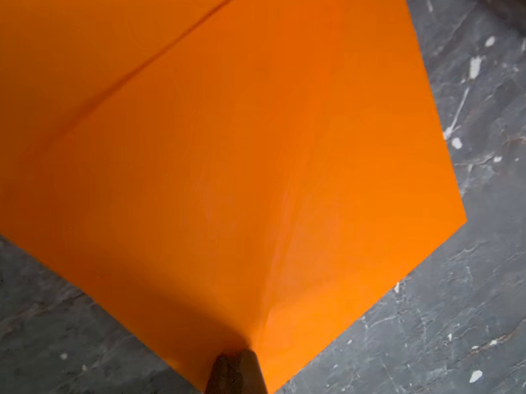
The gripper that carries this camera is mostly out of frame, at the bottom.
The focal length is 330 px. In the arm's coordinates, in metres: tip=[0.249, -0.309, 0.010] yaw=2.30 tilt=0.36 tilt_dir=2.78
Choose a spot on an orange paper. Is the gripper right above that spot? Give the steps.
Orange paper: pixel (163, 79)
Going straight down, the gripper lands at: (228, 369)
Offset right in the picture ≈ -0.015 m
Offset up in the picture ≈ 0.078 m
Picture right, in the arm's axes = (cos(yaw), sin(yaw)) = (cos(2.30), sin(2.30)) = (-0.666, 0.746)
Picture up, in the arm's axes = (-sin(yaw), cos(yaw)) = (-0.746, -0.666)
Move = offset right · picture right + offset up · picture up = -0.015 · (-0.666, 0.746) + 0.078 · (-0.746, -0.666) = (-0.048, -0.063) m
Target = tip + move = (0.249, -0.309) + (-0.048, -0.063) = (0.201, -0.372) m
Length of the move = √((-0.048)² + (-0.063)²) = 0.079 m
Lined up (within 0.02 m)? 0.079 ≥ 0.02, so no
